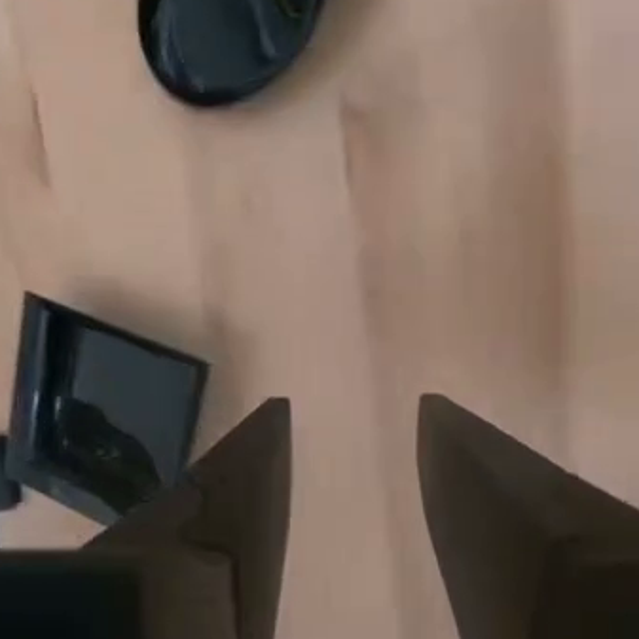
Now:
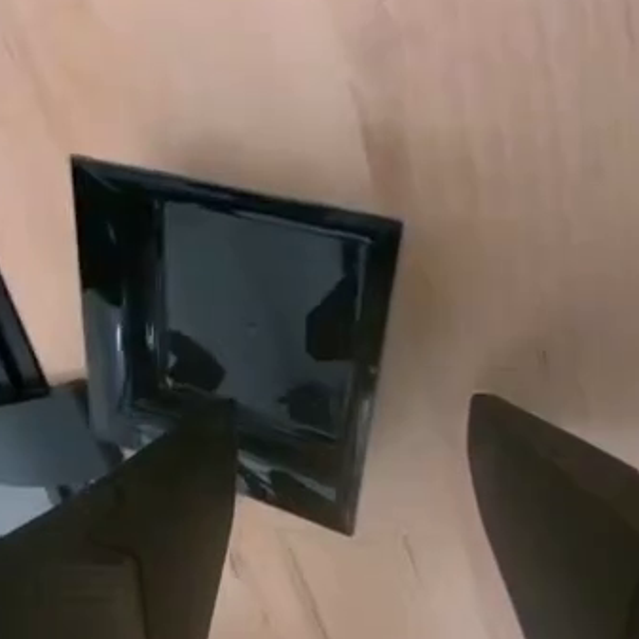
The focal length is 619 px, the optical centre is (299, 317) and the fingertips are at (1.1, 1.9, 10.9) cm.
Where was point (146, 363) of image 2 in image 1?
[51, 427]
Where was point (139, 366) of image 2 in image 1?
[46, 429]
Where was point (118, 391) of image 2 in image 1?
[29, 445]
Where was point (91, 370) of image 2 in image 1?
[12, 429]
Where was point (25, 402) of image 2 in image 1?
out of view
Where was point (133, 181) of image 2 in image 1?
[63, 312]
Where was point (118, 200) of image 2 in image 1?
[49, 319]
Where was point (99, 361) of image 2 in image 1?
[19, 422]
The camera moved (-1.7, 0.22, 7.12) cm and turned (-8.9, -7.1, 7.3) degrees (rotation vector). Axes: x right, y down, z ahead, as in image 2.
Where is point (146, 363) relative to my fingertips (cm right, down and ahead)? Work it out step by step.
Match in image 1: (51, 427)
Lens distortion: small, but the shift is too small to rely on once the turn is undone
Depth ≈ 11.6 cm
Right of the camera = (x − centre x) × depth ÷ focal length = (146 − 299) × 11.6 ÷ 619 = -2.9 cm
Down from the camera = (y − centre y) × depth ÷ focal length = (363 − 317) × 11.6 ÷ 619 = 0.9 cm
From the fingertips = (right, down, depth) − fingertips = (-2.9, 0.9, 11.6) − (1.1, 1.9, 10.9) = (-4.0, -1.0, 0.7) cm
Is that point where the fingertips would close? maybe
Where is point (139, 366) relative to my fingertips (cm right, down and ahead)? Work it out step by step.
Match in image 1: (46, 429)
Lens distortion: small, but the shift is too small to rely on once the turn is undone
Depth ≈ 11.7 cm
Right of the camera = (x − centre x) × depth ÷ focal length = (139 − 299) × 11.7 ÷ 619 = -3.0 cm
Down from the camera = (y − centre y) × depth ÷ focal length = (366 − 317) × 11.7 ÷ 619 = 0.9 cm
From the fingertips = (right, down, depth) − fingertips = (-3.0, 0.9, 11.7) − (1.1, 1.9, 10.9) = (-4.1, -1.0, 0.8) cm
Is that point where the fingertips would close? maybe
